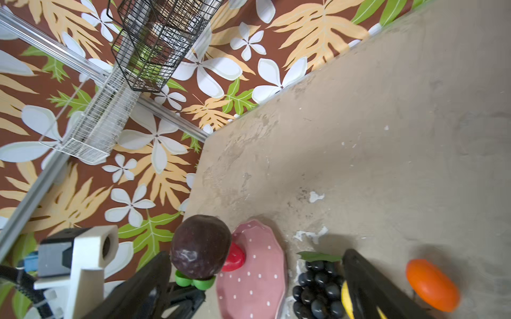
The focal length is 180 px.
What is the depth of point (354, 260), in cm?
8.6
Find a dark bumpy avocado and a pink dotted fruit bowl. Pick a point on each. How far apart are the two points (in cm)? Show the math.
Dark bumpy avocado: pixel (201, 240), depth ~ 16.9 cm
Pink dotted fruit bowl: pixel (251, 288), depth ~ 35.6 cm
Difference across the image ~ 17.4 cm
Depth difference = 35.6 - 16.9 = 18.7 cm
Straight-line distance = sqrt(difference across the image**2 + depth difference**2) = sqrt(17.4**2 + 18.7**2) = 25.5 cm
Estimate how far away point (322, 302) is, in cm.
22.5
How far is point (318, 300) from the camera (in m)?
0.226
